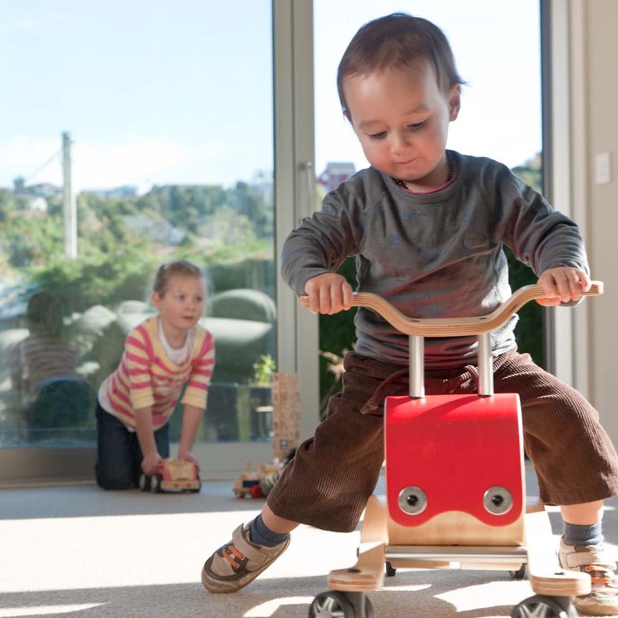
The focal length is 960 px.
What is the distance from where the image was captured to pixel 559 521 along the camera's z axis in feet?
6.49

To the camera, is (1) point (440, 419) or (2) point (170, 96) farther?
(2) point (170, 96)

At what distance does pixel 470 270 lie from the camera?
1390 millimetres

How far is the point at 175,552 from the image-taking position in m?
1.71

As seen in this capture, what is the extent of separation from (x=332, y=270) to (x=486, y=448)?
381mm

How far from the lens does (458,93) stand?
54.6 inches

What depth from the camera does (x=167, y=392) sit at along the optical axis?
9.98ft

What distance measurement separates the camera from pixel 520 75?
375cm

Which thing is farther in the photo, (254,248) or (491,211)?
(254,248)

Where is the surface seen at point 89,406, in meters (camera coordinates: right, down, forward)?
(-0.72, 0.32, 3.16)

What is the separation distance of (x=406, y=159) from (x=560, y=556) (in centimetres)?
59

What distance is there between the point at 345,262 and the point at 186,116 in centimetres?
145

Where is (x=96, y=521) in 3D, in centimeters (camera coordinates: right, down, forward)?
(-47, 47, 213)

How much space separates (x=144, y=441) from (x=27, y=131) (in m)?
1.10

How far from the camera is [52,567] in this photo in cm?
158

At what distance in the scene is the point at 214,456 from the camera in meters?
3.20

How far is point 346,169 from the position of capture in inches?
167

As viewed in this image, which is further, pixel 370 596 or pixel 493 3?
pixel 493 3

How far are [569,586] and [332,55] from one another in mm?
3110

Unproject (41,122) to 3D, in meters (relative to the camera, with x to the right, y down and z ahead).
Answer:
(-0.89, -0.62, 3.17)

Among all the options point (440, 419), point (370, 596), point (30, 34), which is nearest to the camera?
point (440, 419)

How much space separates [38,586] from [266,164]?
2092mm

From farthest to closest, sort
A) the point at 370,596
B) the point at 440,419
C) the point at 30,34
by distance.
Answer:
the point at 30,34 > the point at 370,596 > the point at 440,419
